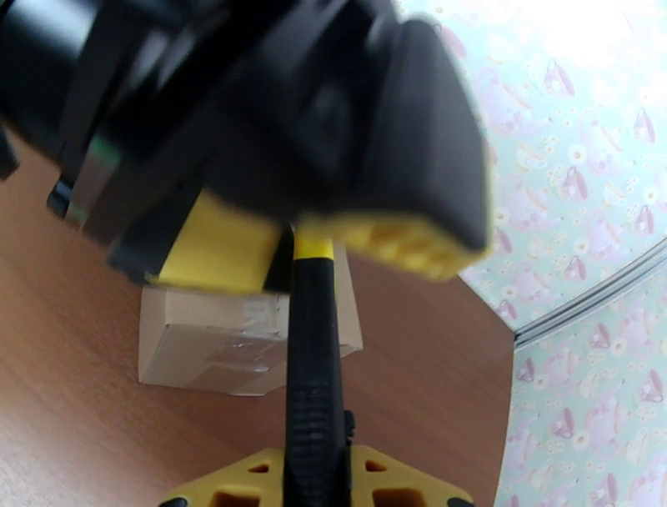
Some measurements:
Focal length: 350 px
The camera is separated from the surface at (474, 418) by forty-nine centimetres.
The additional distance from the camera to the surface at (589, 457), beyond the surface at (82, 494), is eighteen centimetres.
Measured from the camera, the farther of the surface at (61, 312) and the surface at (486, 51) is the surface at (486, 51).
